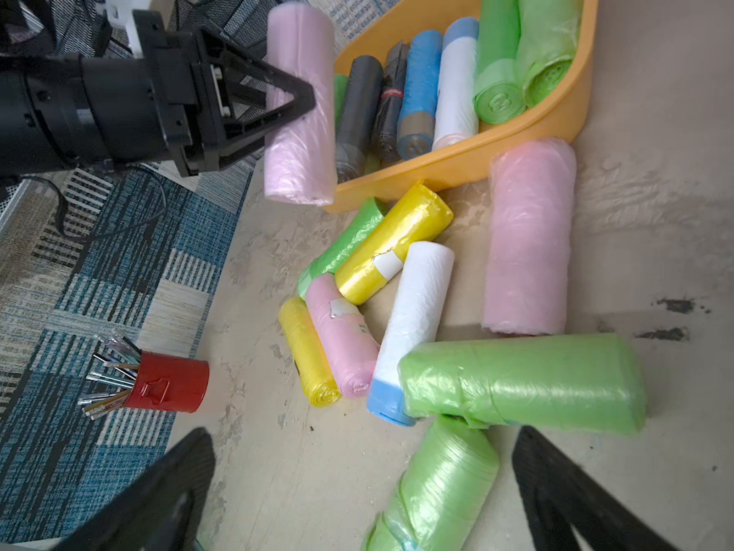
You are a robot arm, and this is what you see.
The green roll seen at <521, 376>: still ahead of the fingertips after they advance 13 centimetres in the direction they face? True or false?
false

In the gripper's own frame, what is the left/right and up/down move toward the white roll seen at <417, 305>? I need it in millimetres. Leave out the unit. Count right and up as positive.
[+47, -55]

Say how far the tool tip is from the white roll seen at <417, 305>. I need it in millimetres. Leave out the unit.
181

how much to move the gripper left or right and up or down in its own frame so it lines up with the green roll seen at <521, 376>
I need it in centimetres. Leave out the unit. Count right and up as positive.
[+9.5, -4.7]

